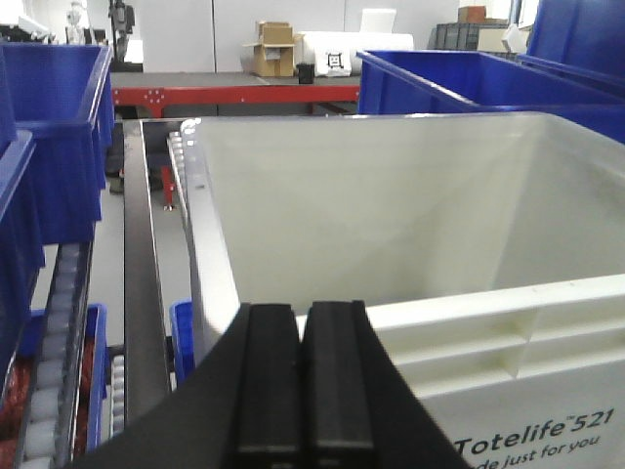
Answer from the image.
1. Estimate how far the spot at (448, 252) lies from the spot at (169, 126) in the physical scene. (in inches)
28.6 in
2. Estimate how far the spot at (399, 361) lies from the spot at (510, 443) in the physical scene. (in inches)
4.9 in
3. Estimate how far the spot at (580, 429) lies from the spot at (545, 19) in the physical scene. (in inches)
36.5 in
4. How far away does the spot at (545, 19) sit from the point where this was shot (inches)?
38.8 in
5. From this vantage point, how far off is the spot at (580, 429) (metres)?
0.308 m
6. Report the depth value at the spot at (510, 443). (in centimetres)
29.3 cm
